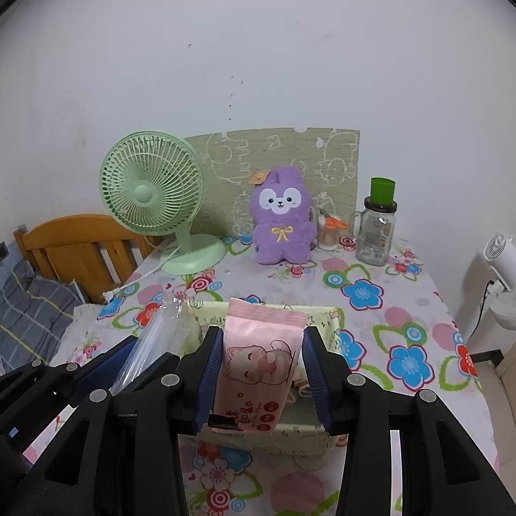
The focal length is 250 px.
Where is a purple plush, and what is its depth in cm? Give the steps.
Position in the image: (282, 222)
Edge pixels: (252, 218), (312, 213)
Apparent size = √((312 - 252)² + (218 - 213)²) = 60 px
Real size ≈ 13.1 cm
Depth = focal length · real size / apparent size = 250 · 13.1 / 60 = 54.6 cm
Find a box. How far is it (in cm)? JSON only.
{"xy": [324, 314], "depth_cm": 27.9}
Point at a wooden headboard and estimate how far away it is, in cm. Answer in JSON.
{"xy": [74, 242], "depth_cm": 72.0}
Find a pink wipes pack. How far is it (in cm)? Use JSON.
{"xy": [257, 369], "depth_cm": 11.6}
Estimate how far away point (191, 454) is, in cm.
22.2
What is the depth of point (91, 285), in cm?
83.9
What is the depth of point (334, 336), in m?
0.245
